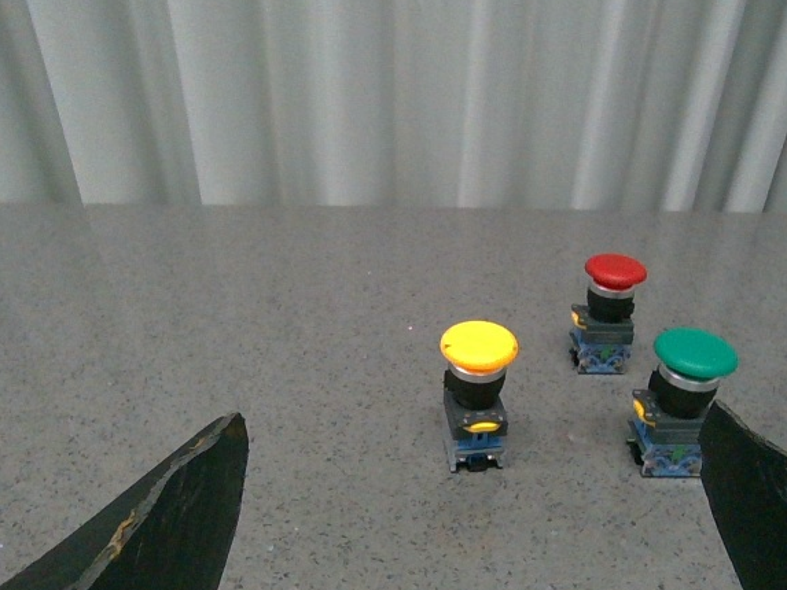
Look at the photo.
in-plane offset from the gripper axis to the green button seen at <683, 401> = 127 mm to the right and 108 mm down
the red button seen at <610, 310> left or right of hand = right
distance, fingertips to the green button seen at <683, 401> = 216 mm
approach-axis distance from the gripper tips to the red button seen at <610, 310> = 231 mm
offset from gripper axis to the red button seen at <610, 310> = 119 mm to the right and 108 mm down
